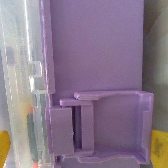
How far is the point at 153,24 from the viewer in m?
0.12

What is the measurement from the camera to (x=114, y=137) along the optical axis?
0.09 meters

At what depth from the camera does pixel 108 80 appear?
0.09 metres

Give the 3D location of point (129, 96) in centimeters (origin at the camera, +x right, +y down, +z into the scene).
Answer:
(2.9, 0.8, 8.9)

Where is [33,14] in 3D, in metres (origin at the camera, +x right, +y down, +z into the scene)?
(-0.030, -0.041, 0.079)

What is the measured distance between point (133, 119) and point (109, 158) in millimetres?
29

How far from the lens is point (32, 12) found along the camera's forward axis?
0.08 meters

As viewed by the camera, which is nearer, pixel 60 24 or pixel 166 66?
pixel 60 24

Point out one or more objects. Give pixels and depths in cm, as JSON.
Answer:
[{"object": "purple latch", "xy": [111, 126], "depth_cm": 9.0}]

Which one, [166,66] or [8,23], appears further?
[166,66]

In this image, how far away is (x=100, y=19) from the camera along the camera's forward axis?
8.5cm

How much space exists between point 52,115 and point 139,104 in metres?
0.06

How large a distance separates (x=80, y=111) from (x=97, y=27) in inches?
2.07

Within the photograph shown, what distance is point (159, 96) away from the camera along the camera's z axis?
0.388 feet

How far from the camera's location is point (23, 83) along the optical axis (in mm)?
86

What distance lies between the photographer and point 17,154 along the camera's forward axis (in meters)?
0.10

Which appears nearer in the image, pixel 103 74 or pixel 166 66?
pixel 103 74

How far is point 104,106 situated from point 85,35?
0.04 m
